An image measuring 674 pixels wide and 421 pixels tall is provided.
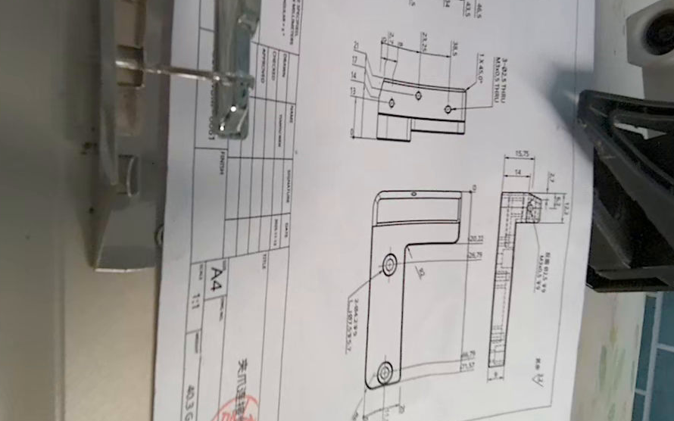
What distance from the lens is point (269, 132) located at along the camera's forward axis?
0.145 meters

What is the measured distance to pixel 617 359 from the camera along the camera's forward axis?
619mm

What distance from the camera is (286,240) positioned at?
0.155 meters

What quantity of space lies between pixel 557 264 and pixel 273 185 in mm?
149

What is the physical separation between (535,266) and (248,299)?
0.145 metres

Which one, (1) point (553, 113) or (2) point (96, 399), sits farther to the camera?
(1) point (553, 113)

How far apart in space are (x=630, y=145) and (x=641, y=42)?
8.8 cm

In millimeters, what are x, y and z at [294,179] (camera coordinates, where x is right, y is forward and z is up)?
(-14, 154, 9)

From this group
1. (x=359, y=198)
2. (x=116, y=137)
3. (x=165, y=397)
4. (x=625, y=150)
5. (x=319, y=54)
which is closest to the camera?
(x=116, y=137)

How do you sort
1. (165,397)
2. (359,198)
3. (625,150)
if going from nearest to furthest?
(165,397) → (359,198) → (625,150)

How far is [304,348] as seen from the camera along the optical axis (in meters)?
0.167

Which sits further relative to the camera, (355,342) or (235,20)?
(355,342)

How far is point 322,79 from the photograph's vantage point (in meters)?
0.159

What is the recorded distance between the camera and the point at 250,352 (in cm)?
14.9

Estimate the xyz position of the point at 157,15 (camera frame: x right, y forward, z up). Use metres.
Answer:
(-0.042, 0.110, 0.042)

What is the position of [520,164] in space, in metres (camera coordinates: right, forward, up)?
(0.077, 0.230, 0.019)

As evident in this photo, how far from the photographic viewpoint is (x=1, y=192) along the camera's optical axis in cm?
9.0

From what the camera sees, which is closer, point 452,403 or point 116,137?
point 116,137

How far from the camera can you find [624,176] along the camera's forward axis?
216mm

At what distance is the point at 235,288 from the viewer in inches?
5.57

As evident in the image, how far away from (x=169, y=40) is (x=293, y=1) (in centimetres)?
4.5

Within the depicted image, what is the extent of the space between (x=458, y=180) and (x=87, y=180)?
0.150m

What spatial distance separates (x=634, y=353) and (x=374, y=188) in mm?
653
